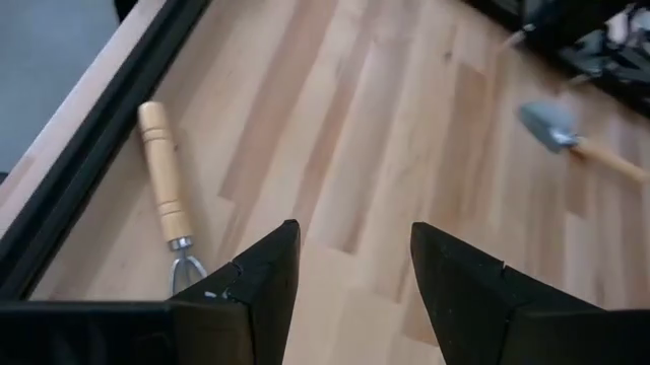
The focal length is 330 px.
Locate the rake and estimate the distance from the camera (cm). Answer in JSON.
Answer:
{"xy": [169, 198], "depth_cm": 21.7}

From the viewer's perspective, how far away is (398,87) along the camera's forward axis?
0.321 m

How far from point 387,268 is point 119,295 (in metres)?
0.188

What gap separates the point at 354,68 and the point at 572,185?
11.21 inches

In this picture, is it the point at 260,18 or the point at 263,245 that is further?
the point at 260,18

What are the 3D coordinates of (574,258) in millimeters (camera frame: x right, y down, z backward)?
(260, 77, -342)

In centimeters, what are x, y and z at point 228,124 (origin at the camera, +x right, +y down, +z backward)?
(-7.6, -4.7, -25.1)

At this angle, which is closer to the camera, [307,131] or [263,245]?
[263,245]

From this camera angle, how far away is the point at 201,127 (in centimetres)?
24.4

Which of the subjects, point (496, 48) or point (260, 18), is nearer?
point (260, 18)

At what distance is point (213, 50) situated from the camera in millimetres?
264

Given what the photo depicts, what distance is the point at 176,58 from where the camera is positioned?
0.251 m

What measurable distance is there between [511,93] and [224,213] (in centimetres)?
34.5

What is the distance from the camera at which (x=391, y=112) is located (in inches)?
12.21

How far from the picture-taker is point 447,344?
82 mm

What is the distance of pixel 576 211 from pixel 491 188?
122 millimetres

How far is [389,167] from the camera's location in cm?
29.2

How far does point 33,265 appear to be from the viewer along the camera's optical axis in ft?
0.596

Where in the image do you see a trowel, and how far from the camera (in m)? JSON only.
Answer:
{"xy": [569, 138], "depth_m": 0.379}
